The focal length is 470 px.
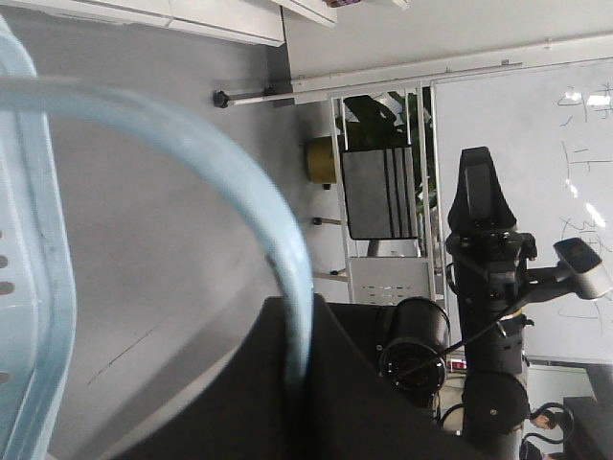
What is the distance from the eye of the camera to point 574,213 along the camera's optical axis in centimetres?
181.9

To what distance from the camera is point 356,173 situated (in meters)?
2.029

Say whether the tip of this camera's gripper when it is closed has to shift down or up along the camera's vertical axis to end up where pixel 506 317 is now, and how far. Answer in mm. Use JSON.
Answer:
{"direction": "down", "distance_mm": 65}

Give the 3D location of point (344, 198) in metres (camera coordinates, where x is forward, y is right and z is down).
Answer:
(2.085, 0.218, -0.054)

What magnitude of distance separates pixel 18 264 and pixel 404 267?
6.331ft

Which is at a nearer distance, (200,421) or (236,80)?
(200,421)

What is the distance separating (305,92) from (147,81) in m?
1.030

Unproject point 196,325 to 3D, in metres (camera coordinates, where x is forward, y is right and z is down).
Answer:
(1.621, -0.336, 0.391)

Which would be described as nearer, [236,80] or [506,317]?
[506,317]

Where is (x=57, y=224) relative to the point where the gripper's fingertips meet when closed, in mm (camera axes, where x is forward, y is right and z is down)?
(148, -134, -23)

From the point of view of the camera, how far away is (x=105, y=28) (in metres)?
1.306

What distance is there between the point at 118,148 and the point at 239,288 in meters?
0.803

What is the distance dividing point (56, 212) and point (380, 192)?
1.811 m

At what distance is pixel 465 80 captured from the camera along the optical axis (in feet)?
5.978

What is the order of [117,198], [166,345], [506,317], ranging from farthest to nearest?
1. [166,345]
2. [117,198]
3. [506,317]

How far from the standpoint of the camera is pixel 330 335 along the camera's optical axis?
0.317 ft

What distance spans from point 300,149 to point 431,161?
81.1 cm

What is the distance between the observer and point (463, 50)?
2.102 m

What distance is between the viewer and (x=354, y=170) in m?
2.030

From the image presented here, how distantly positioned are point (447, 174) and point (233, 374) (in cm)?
195.0

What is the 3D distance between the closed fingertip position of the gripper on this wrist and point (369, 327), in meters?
0.456

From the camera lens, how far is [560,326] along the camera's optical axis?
2.015 metres

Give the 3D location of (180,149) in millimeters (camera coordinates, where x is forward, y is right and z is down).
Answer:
(83, -20, -11)

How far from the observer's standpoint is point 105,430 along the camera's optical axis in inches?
49.99

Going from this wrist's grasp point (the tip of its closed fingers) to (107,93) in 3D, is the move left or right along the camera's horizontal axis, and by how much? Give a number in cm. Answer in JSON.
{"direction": "left", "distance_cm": 3.5}

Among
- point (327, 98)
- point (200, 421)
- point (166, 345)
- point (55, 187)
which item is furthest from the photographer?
point (327, 98)
